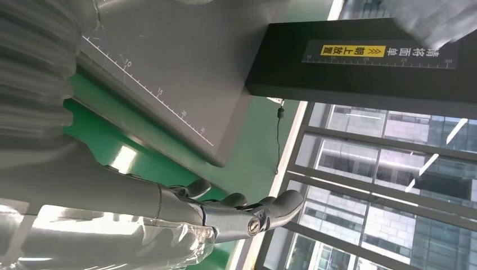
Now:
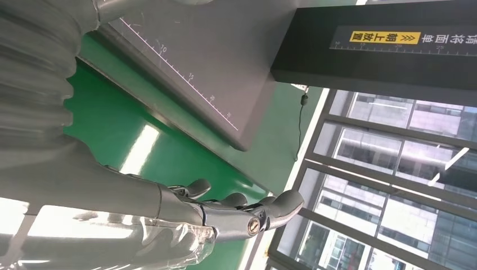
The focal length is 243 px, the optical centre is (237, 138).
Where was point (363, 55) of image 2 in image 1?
[334, 68]
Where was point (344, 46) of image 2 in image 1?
[316, 60]
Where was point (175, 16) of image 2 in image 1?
[140, 30]
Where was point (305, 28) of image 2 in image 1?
[278, 42]
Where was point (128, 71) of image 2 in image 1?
[90, 87]
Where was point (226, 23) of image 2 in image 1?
[196, 38]
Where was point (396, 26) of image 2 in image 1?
[364, 40]
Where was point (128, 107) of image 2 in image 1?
[92, 126]
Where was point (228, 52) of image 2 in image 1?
[200, 67]
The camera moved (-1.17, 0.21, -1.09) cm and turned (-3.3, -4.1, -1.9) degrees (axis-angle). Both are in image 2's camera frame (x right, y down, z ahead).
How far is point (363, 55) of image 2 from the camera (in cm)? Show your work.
Match in image 1: (334, 68)
Lens distortion: small
Without the rotation = (334, 68) rotated by (3.3, 4.1, 1.9) degrees = (359, 54)
Disparity in x = 359 - 363 = -4 px, too small to triangulate
Estimated depth: about 39.7 cm
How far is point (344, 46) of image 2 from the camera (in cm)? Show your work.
Match in image 1: (316, 60)
Lens distortion: small
Without the rotation = (316, 60) rotated by (3.3, 4.1, 1.9) degrees = (341, 45)
Disparity in x = 341 - 344 = -3 px, too small to triangulate
Estimated depth: about 41.9 cm
